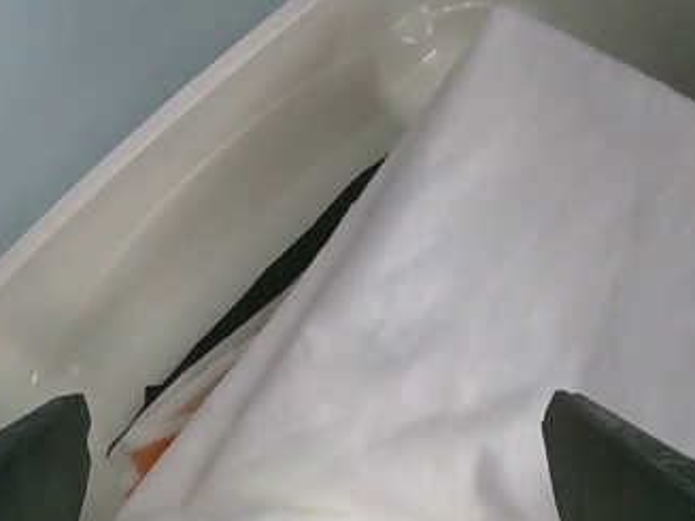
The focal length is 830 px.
In this photo, of point (534, 147) and point (35, 203), the one closer to the camera is point (534, 147).
In this photo, of point (190, 447) and point (69, 220), the one closer to the camera is point (190, 447).
In this photo, of point (260, 324) and point (356, 283), the one closer to the camera is point (356, 283).
distance from point (107, 275) to point (190, 447) is roughly 11.4 centimetres
The distance from the camera to point (107, 275) comes out to 36.5 centimetres.
